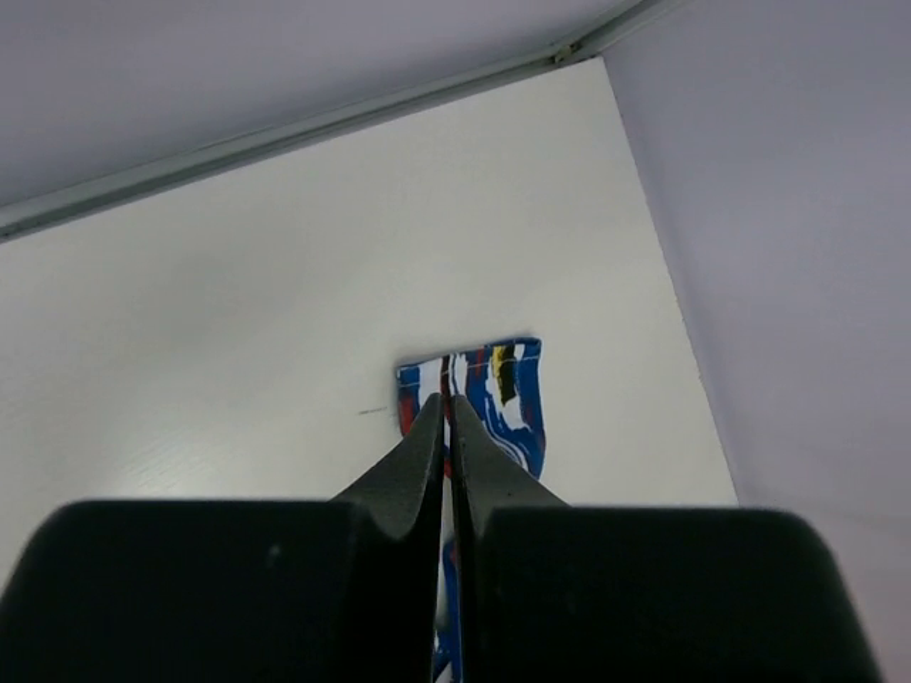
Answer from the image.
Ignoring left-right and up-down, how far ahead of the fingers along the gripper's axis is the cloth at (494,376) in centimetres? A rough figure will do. about 21 cm
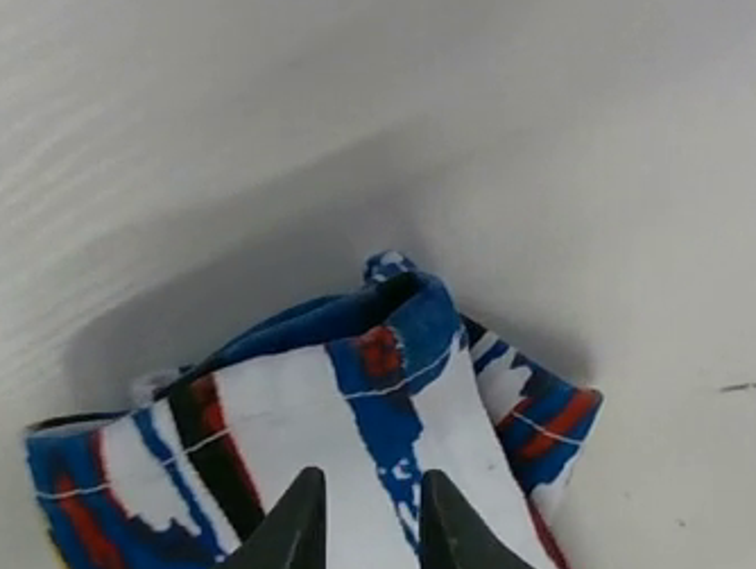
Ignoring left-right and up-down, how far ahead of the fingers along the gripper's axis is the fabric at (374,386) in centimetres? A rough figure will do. about 5 cm
